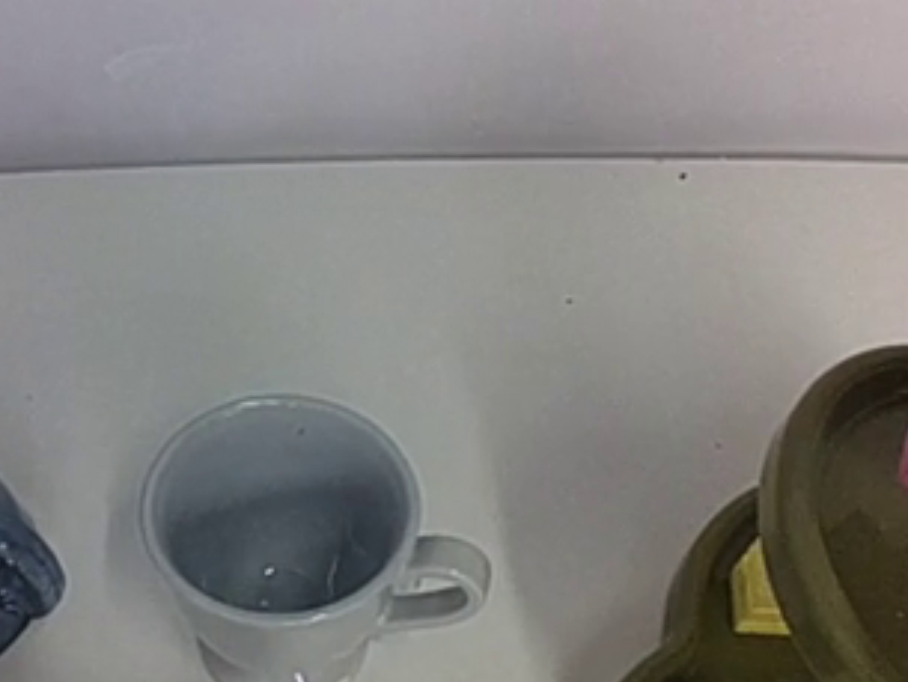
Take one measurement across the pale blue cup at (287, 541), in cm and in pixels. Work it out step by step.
True span ≈ 8.6 cm
Opposite edges: (176, 606), (413, 469)
Span in the image = √((413 − 176)² + (606 − 469)²) = 274 px
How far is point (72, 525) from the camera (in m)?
0.41
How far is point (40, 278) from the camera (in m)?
0.52
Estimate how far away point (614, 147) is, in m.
0.62
